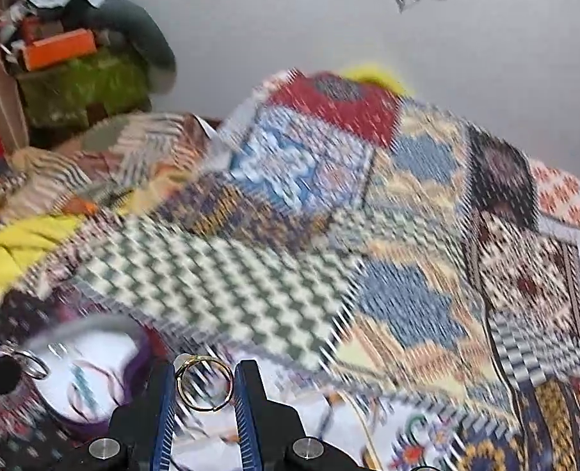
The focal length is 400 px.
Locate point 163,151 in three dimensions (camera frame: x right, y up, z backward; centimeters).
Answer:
(-32.6, 22.8, -99.5)

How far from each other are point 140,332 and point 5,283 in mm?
276

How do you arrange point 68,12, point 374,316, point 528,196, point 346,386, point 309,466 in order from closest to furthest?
point 309,466, point 346,386, point 374,316, point 528,196, point 68,12

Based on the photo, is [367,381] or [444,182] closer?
[367,381]

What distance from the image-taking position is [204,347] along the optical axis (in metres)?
0.293

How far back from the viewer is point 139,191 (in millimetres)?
660

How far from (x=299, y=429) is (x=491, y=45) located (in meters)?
1.459

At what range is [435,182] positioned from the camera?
2.064 ft

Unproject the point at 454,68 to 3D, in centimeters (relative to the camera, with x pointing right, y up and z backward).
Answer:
(61.5, 59.5, -124.3)

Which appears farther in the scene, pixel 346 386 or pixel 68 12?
pixel 68 12

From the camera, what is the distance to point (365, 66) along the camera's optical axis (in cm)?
137.4

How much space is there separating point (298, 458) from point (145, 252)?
334 millimetres

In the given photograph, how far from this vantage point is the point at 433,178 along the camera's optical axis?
0.636 metres

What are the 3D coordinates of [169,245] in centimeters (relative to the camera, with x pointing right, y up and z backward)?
(-12.1, -0.9, -38.7)

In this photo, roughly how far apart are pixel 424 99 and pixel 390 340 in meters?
1.275

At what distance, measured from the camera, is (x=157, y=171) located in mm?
935

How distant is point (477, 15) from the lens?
1.092m

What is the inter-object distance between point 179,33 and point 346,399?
1.680 metres

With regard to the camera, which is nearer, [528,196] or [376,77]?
[528,196]

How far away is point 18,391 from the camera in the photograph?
246mm

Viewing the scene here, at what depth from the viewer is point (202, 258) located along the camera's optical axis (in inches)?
14.93

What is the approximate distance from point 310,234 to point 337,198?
120mm

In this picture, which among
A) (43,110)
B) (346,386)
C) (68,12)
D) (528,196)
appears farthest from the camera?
(43,110)
